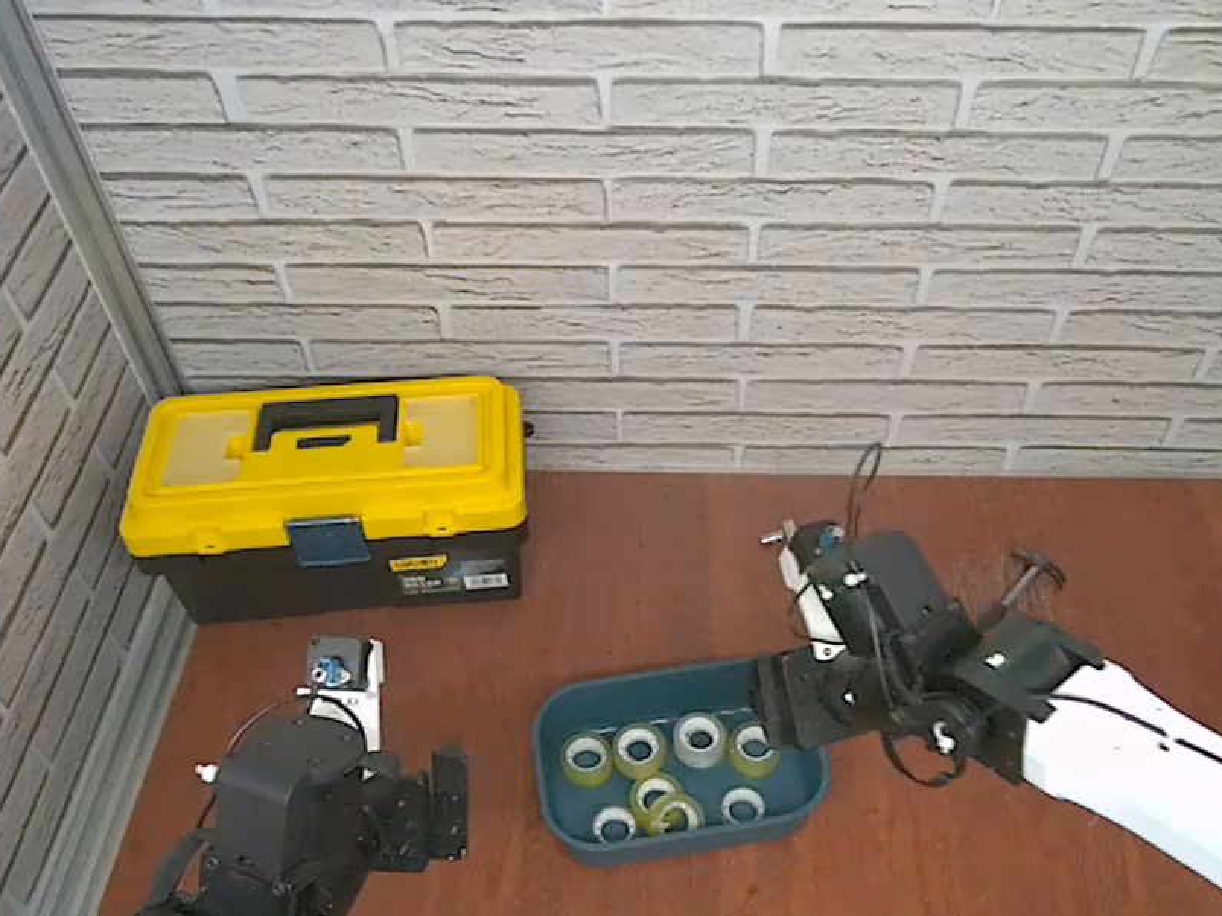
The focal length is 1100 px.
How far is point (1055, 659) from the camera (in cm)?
58.2
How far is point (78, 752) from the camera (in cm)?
102.7
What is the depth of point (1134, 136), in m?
0.963
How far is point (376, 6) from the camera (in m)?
0.875
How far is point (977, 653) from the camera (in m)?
0.597
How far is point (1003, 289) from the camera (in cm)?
109.3
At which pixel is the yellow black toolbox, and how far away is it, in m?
(259, 499), 0.988 m
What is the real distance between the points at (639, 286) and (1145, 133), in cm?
47.3
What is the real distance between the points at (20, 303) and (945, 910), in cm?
92.6
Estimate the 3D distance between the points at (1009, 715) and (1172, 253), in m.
0.698
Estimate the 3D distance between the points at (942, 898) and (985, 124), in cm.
66.6
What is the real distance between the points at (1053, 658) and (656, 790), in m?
0.463
